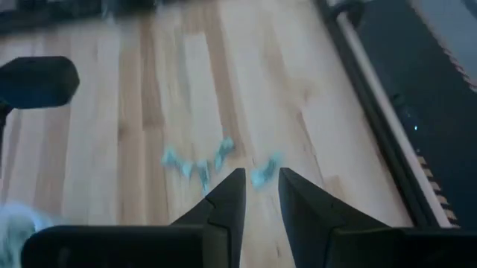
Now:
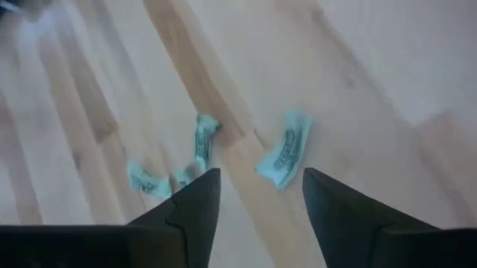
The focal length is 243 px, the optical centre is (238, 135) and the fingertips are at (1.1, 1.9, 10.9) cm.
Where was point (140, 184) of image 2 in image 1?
[172, 162]
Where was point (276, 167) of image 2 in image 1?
[259, 176]
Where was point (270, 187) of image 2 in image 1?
[252, 187]
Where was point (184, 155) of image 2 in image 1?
[207, 154]
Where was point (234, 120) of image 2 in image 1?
[242, 144]
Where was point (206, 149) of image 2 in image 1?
[223, 156]
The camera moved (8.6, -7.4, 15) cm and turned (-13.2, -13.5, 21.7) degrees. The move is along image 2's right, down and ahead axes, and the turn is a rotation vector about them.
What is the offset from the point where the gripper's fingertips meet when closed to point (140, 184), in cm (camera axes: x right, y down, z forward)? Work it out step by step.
In image 1: (172, 162)
Lens distortion: small
Corrected for the turn = (172, 162) rotated by (13.2, 13.5, -21.7) degrees = (234, 118)
Disparity in x = 234 - 140 = 94 px
Pixels from centre = 234 - 238 = -4 px
Depth = (focal length × move right - pixels from centre × move ahead) / disparity = (243 × 8.6 - (-4) × 15) / 94 = (2089.8 - (-60)) / 94 = 2149.8 / 94 = 22.9 cm
Right of the camera = (x - centre x) × depth / focal length = (140 - 238) × 22.9 / 243 = -9.2 cm
Down from the camera = (y - centre y) × depth / focal length = (184 - 135) × 22.9 / 243 = 4.6 cm
From the fingertips = (right, down, depth) - fingertips = (-9.2, 4.6, 22.9) - (1.1, 1.9, 10.9) = (-10.3, 2.7, 12.0) cm
If I closed now, would that point be between the fingertips? no
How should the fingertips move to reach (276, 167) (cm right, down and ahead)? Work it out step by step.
In image 1: (259, 176)
Lens distortion: small
Corrected for the turn = (259, 176) rotated by (13.2, 13.5, -21.7) degrees = (321, 99)
Disparity in y = 99 - 167 = -68 px
Pixels from centre = 99 - 135 = -36 px
Depth = (focal length × move down - pixels from centre × move ahead) / disparity = (243 × (-7.4) - (-36) × 15) / (-68) = (-1798.2 - (-540)) / (-68) = -1258.2 / (-68) = 18.5 cm
Right of the camera = (x - centre x) × depth / focal length = (276 - 238) × 18.5 / 243 = 2.9 cm
Down from the camera = (y - centre y) × depth / focal length = (167 - 135) × 18.5 / 243 = 2.4 cm
From the fingertips = (right, down, depth) - fingertips = (2.9, 2.4, 18.5) - (1.1, 1.9, 10.9) = (1.8, 0.5, 7.6) cm
If I closed now, would that point be between the fingertips? no
